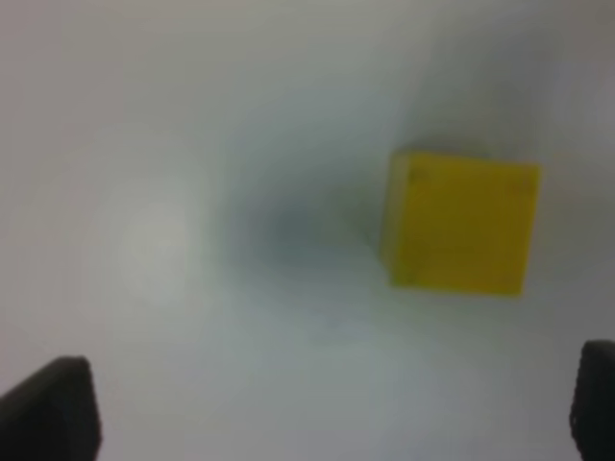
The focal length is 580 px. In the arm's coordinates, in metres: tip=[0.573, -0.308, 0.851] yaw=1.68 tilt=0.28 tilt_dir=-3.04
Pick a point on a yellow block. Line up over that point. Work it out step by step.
Yellow block: pixel (459, 211)
Spot straight below the gripper: (317, 290)
Gap right in the image ≈ 0.042 m
Gap up in the image ≈ 0.031 m
Image right, in the arm's axes = (cos(yaw), sin(yaw)) = (cos(1.68), sin(1.68)) = (-0.109, 0.994)
Image up, in the arm's axes = (-sin(yaw), cos(yaw)) = (-0.994, -0.109)
Move = gap right × image right + gap up × image up = 0.042 × (-0.109, 0.994) + 0.031 × (-0.994, -0.109) = (-0.035, 0.038) m
Goal = tip + move = (0.573, -0.308) + (-0.035, 0.038) = (0.538, -0.270) m
Length of the move = √((-0.035)² + 0.038²) = 0.052 m
Lined up before moving (within 0.02 m)? 0.052 ≥ 0.02, so no
